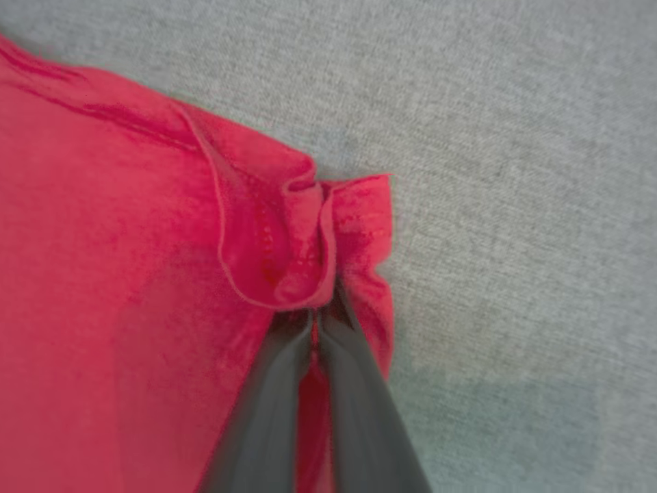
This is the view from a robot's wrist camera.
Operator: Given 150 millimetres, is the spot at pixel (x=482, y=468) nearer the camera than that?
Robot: yes
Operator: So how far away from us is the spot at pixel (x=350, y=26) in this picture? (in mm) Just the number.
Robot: 79
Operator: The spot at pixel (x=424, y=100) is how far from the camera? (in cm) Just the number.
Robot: 8.2
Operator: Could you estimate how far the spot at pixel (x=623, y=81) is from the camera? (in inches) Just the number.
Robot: 3.4
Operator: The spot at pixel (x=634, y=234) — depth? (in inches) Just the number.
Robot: 3.5
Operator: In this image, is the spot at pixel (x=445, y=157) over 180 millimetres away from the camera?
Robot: no
